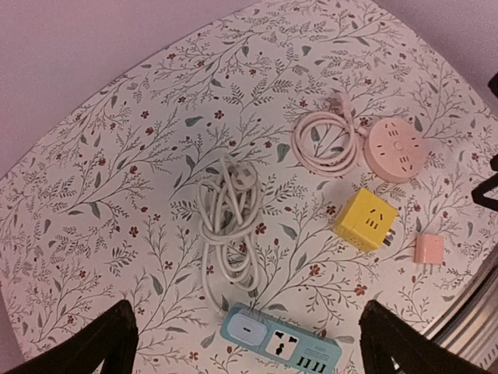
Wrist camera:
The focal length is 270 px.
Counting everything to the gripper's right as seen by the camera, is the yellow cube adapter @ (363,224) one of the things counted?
yes

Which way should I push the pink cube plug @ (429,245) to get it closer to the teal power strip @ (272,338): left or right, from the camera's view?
left

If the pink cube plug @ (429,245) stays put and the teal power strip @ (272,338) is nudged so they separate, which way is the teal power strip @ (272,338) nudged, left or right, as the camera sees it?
left

